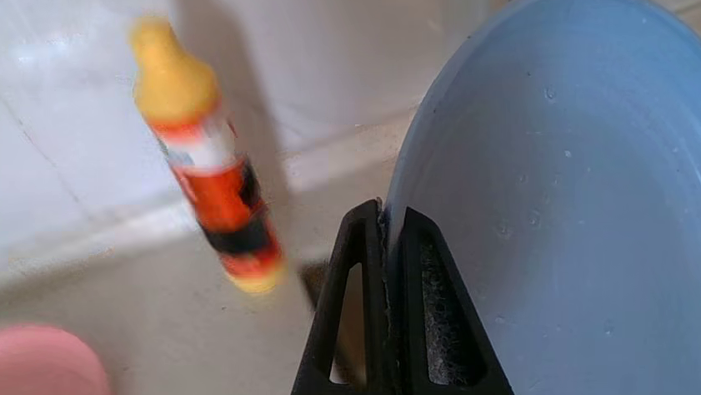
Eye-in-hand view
Q1. Which lies at the greater depth: the point at <72, 387> or the point at <404, 108>?
A1. point at <404, 108>

Q2. Looking at this photo, what's the depth of the point at <6, 7>? Report lengths in m. Leave out the unit.
A2. 0.419

Q3. Tell me the distance from the viewpoint to the point at <63, 53>. Report lengths in m. Leave out the unit.
A3. 0.451

Q4. the point at <606, 241> vs the point at <106, 57>, which is further away
A4. point at <106, 57>

Q5. From the camera, how far is the point at <267, 286>? Report lengths in m. Leave out the unit.
A5. 0.490

Q6. The point at <72, 387> is how far from the point at <63, 53>? Report lengths in m. Leave out the unit.
A6. 0.278

Q7. How far do you reckon the point at <106, 57> is from the point at <404, 108>? Report lengths in m. Leave out the unit.
A7. 0.294

